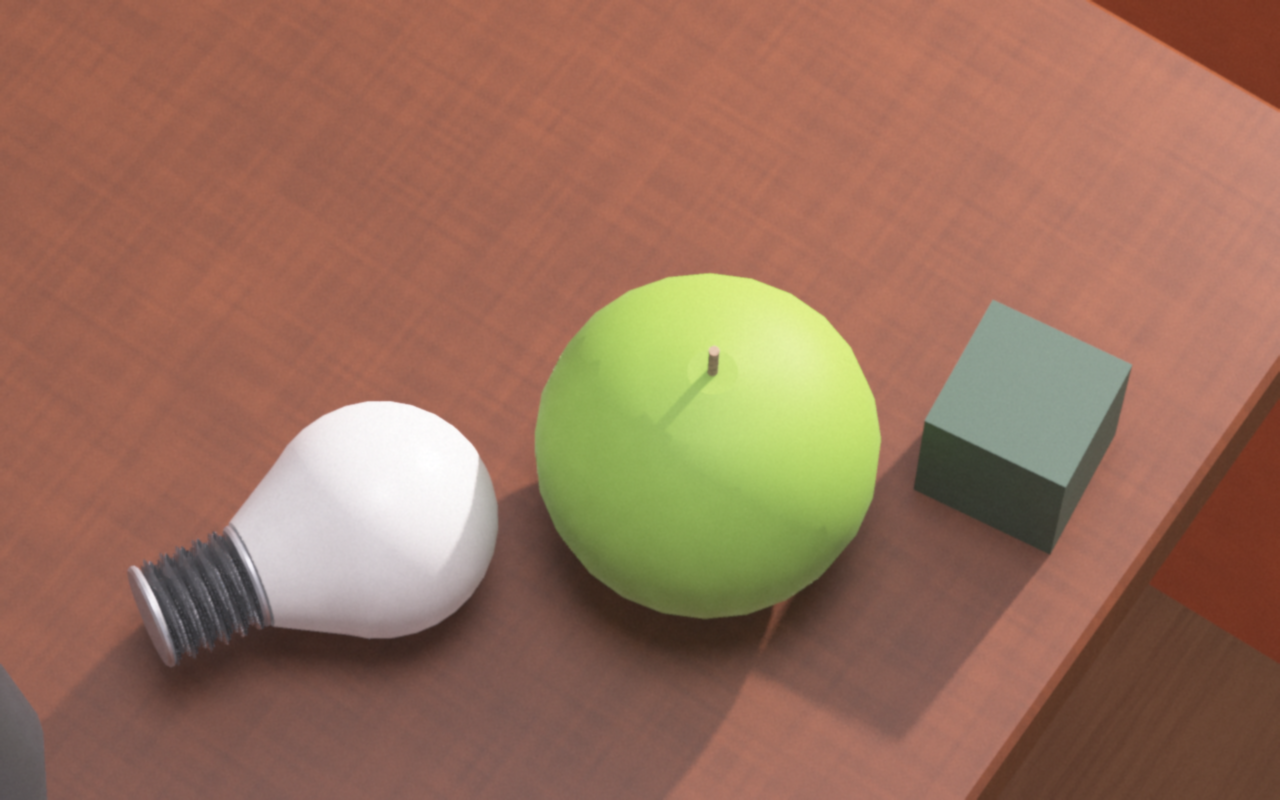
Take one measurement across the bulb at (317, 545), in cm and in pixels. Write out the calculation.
Real size ≈ 8.6 cm
Endpoints: (143, 621), (488, 473)
Apparent size = √((488 − 143)² + (621 − 473)²) = 375 px
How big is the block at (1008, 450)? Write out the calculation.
Real size ≈ 5.1 cm
Endpoints: (976, 519), (1064, 333)
Apparent size = √((1064 − 976)² + (519 − 333)²) = 206 px
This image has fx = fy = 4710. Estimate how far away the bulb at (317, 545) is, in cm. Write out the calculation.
Depth = focal length × real size / apparent size = 4710 × 8.6 / 375 = 108.0 cm
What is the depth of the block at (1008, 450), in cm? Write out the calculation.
Depth = focal length × real size / apparent size = 4710 × 5.1 / 206 = 116.6 cm
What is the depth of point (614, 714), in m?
1.103
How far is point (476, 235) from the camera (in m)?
1.161
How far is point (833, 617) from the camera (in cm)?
111.6
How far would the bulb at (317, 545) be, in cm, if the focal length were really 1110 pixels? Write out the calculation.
Depth = focal length × real size / apparent size = 1110 × 8.6 / 375 = 25.5 cm
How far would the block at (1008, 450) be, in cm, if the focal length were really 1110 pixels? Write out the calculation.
Depth = focal length × real size / apparent size = 1110 × 5.1 / 206 = 27.5 cm
